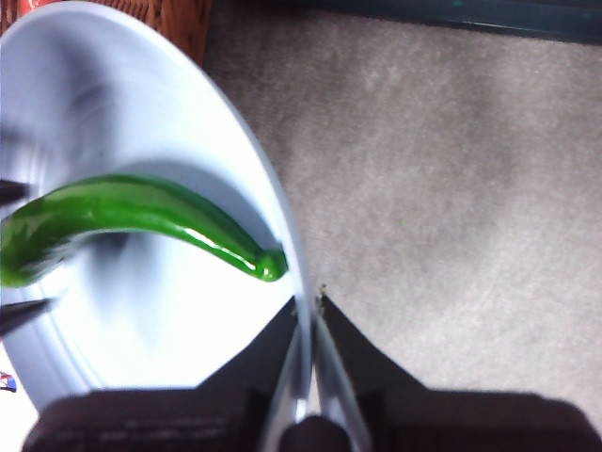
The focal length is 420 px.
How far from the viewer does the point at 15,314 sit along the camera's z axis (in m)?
0.194

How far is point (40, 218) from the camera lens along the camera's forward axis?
0.526 ft

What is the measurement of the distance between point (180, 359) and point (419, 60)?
0.171 meters

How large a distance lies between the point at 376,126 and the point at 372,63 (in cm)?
3.0

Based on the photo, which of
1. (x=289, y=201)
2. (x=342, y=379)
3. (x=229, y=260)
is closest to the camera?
(x=342, y=379)

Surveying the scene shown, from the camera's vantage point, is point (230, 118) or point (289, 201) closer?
point (230, 118)

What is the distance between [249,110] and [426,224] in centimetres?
11.8

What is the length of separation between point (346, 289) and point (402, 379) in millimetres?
150

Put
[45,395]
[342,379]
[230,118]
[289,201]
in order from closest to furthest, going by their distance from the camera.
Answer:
1. [342,379]
2. [230,118]
3. [45,395]
4. [289,201]

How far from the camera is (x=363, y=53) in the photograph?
8.19 inches

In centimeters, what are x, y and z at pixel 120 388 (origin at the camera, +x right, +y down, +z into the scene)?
(-8.5, 7.4, 19.2)

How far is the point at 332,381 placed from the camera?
96 millimetres

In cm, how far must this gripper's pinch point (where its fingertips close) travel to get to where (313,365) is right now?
1.2

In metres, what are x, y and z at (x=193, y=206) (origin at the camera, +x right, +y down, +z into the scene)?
(-0.040, -0.006, 0.146)

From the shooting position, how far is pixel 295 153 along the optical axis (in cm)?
23.3

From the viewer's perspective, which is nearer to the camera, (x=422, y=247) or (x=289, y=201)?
(x=422, y=247)

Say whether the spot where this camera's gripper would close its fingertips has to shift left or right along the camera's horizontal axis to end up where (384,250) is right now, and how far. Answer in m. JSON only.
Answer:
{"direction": "right", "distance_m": 0.038}

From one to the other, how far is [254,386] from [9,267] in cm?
14.7

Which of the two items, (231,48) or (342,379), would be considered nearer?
(342,379)

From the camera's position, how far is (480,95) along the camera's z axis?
18.7 cm

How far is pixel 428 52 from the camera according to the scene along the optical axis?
19.4 centimetres

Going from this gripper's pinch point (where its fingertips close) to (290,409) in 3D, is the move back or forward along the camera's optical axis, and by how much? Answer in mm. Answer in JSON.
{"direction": "back", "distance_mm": 22}

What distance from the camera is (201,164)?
0.151 metres

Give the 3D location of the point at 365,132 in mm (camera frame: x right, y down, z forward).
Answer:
(29, -47, 214)

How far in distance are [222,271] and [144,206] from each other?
37 mm

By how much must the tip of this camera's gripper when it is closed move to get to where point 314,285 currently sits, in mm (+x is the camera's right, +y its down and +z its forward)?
(2, 5, 118)

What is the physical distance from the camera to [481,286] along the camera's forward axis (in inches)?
7.84
